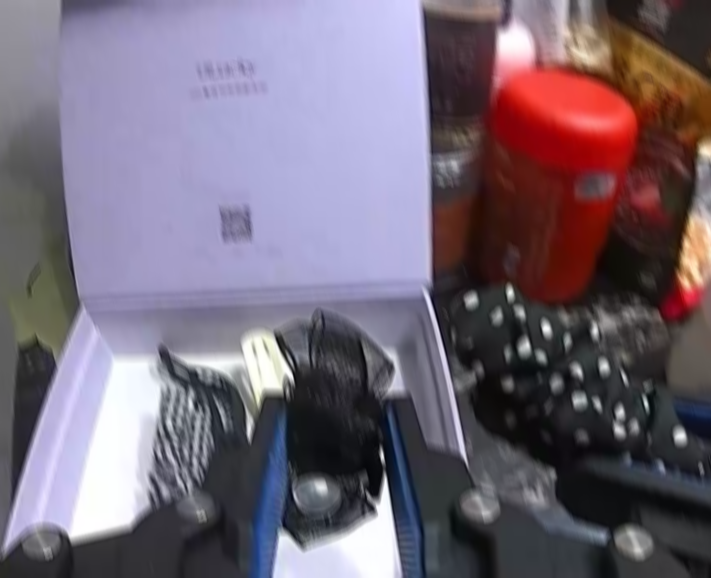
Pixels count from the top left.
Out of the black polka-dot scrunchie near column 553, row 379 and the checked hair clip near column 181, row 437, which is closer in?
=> The black polka-dot scrunchie
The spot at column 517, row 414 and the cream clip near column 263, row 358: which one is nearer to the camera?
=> The spot at column 517, row 414
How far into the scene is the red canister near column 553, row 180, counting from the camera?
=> ~29.6 centimeters
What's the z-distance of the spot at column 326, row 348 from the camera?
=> ~12.7 centimeters
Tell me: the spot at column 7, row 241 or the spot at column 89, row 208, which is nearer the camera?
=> The spot at column 89, row 208
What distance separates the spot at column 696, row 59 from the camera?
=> ~26.2 centimeters
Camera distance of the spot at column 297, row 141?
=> ~27.8 centimeters
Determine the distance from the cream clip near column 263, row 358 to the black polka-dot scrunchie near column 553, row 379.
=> ~22.0 centimeters
